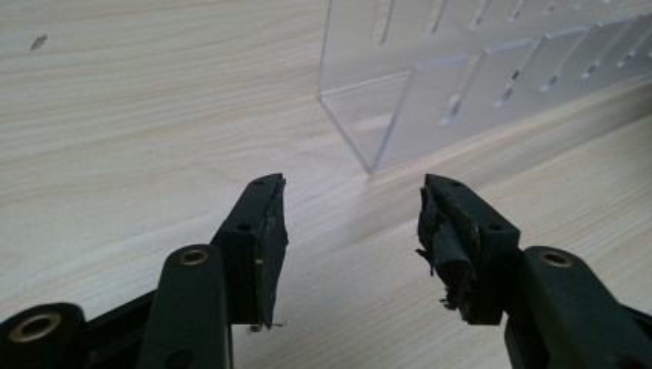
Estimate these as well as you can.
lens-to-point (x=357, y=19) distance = 7 inches.
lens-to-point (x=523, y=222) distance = 7 inches.
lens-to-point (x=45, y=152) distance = 7 inches.
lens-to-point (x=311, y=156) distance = 8 inches.
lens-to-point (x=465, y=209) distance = 3 inches.
